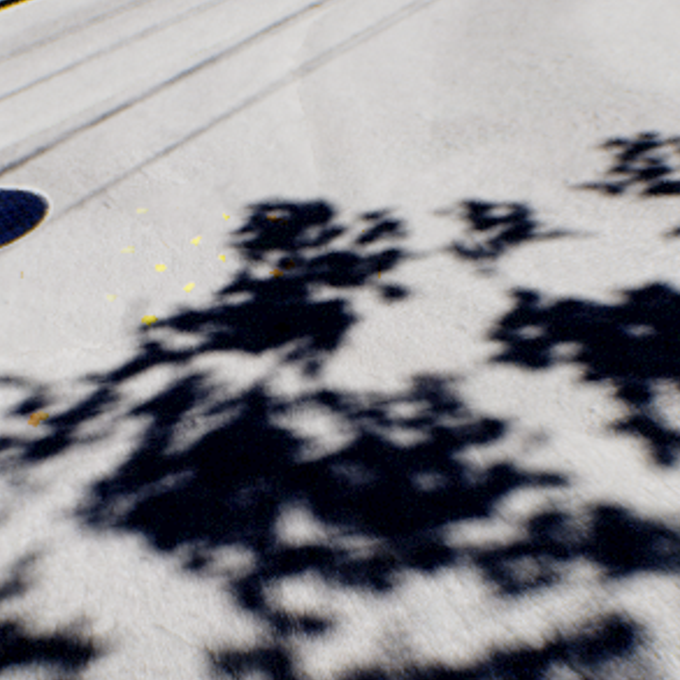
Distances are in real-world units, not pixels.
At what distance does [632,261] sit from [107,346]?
3310 mm

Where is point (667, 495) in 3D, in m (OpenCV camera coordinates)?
(1.44, 0.71, 3.48)

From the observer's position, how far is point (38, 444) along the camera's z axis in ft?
12.5

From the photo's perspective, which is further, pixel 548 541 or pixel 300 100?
pixel 300 100

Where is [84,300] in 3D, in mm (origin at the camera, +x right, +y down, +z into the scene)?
(-1725, -259, 4856)

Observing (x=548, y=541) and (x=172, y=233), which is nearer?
(x=548, y=541)

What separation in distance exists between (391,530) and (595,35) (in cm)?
661

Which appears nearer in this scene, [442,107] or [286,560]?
[286,560]

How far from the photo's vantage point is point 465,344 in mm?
4353

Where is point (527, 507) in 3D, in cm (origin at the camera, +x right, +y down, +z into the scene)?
(83, 77, 343)

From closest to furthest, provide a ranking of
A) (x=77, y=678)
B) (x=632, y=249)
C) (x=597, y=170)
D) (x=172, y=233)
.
1. (x=77, y=678)
2. (x=632, y=249)
3. (x=172, y=233)
4. (x=597, y=170)

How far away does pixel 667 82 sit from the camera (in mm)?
7114

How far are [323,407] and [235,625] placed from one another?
4.42ft

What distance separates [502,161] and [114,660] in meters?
4.74

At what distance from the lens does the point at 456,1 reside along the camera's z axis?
9.43 metres

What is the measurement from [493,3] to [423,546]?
25.5 ft

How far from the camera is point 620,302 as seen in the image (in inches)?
182

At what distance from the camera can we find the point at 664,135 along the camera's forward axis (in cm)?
630

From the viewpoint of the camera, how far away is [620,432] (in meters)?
3.78

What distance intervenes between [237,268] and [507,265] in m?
1.76

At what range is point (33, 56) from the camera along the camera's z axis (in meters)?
9.04

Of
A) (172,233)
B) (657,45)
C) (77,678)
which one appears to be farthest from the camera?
(657,45)

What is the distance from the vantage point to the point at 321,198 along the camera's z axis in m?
5.80
